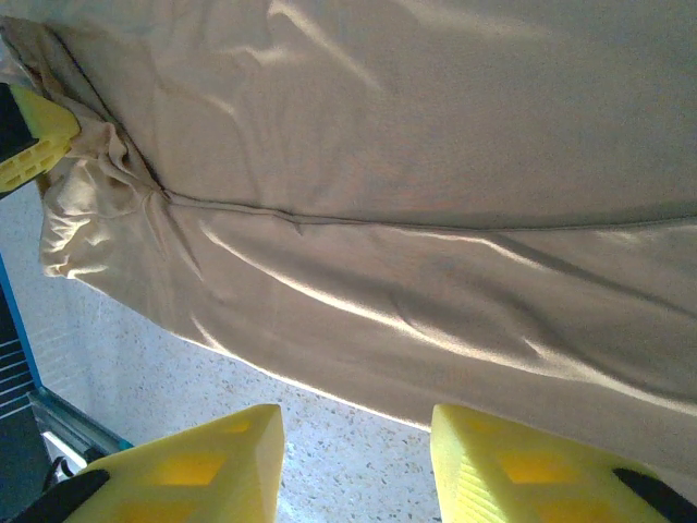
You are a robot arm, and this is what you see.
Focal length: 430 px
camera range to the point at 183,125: 26 cm
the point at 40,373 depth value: 61 cm
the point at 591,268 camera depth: 15 cm
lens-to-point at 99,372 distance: 46 cm
